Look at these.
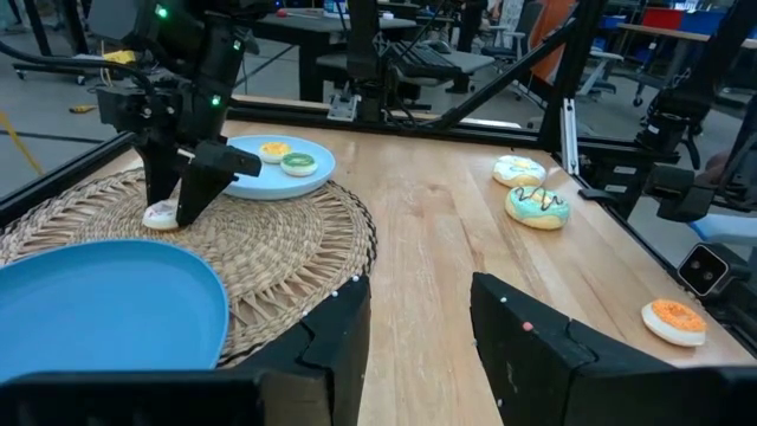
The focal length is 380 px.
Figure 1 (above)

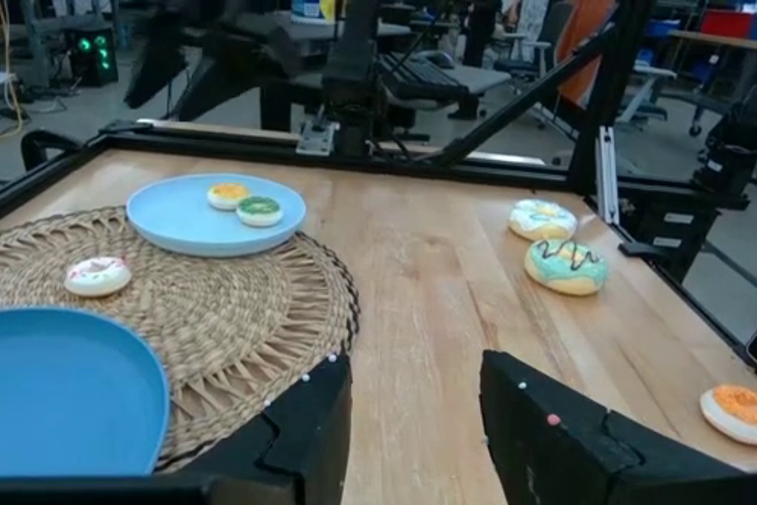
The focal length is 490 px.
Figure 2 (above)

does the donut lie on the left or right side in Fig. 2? right
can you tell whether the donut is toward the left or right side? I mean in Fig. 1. left
